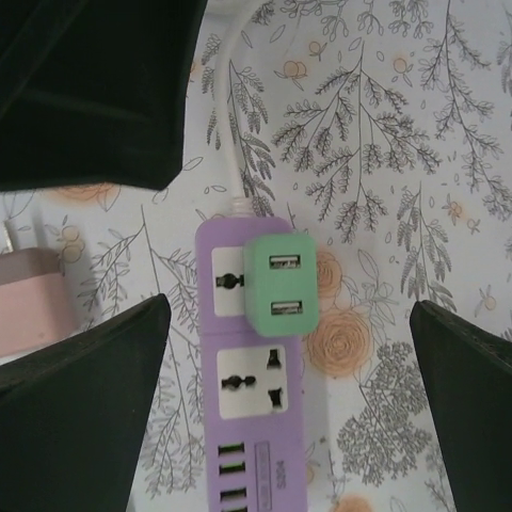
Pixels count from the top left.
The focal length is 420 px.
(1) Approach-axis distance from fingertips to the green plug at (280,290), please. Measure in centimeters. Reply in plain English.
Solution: In the gripper's forward direction, the gap from the tips to the green plug at (280,290) measures 1.3 centimeters.
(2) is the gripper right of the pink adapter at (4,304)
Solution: yep
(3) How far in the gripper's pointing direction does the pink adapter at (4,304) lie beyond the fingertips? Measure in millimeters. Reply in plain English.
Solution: To be level with the pink adapter at (4,304), the gripper must still advance 21 millimeters.
